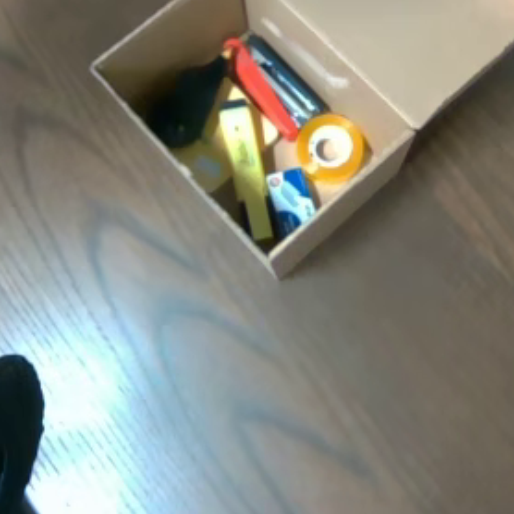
> Width of the yellow tape roll please. A rough figure will do.
~5 cm.
> How far away does the yellow tape roll sit from the point where this was shot? A rough figure will do.
~50 cm.
